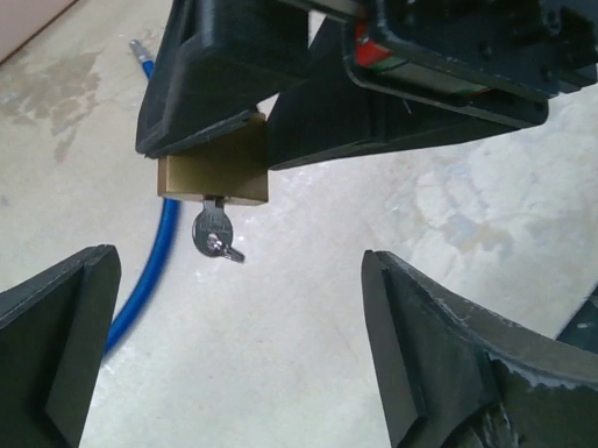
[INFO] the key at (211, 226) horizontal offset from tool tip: Left 0.008m
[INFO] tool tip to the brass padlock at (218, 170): 0.027m
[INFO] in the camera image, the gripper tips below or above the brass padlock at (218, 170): Below
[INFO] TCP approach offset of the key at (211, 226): 0.006m
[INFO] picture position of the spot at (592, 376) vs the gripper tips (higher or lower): Lower
